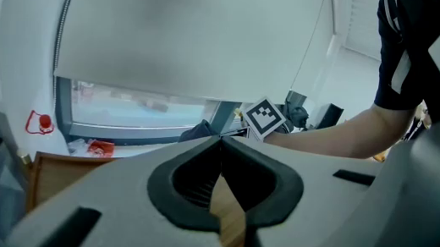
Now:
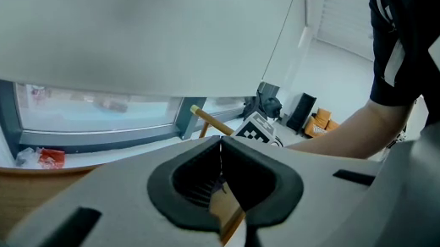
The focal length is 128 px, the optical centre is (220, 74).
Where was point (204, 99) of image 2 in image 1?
[239, 104]
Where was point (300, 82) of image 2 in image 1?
[328, 92]
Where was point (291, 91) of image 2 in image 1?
[318, 101]
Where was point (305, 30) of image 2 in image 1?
[333, 39]
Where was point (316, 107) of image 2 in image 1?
[342, 118]
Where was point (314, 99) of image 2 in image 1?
[341, 110]
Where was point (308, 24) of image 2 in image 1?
[336, 32]
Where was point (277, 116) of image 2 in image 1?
[303, 126]
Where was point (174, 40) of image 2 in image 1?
[223, 52]
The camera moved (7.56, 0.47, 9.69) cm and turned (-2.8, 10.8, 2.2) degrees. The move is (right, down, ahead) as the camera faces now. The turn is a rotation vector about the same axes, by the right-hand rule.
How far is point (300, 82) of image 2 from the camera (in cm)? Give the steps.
Same point in image 1: (328, 92)
Lens distortion: too large to triangulate
Depth ≈ 341.9 cm
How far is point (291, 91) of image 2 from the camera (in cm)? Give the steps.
Same point in image 1: (318, 101)
Lens distortion: too large to triangulate
Depth ≈ 348.0 cm
